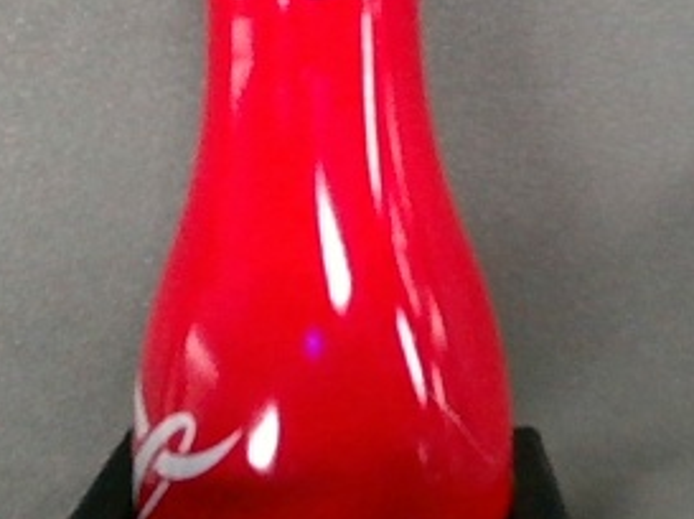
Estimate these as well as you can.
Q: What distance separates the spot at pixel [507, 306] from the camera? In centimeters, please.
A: 16.1
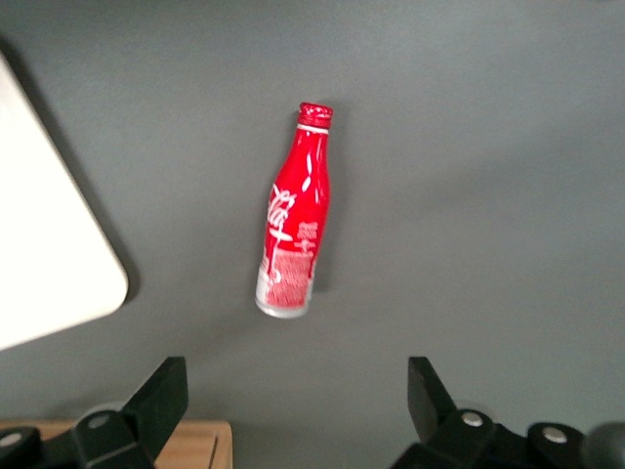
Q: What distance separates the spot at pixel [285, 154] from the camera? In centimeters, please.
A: 34.0
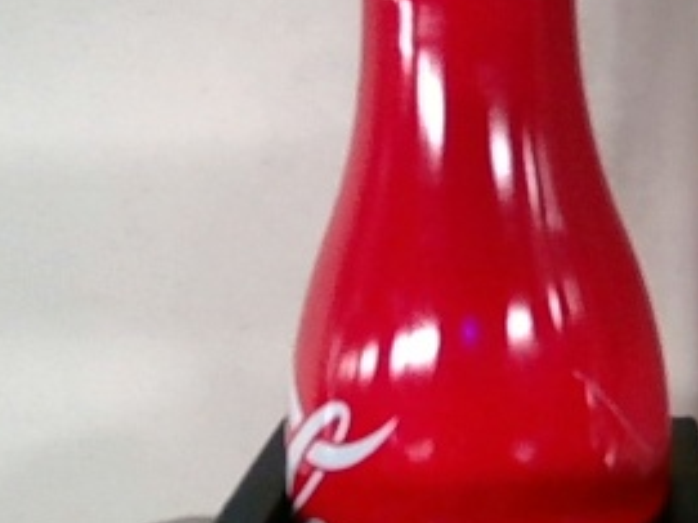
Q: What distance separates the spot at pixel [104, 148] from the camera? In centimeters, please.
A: 19.4
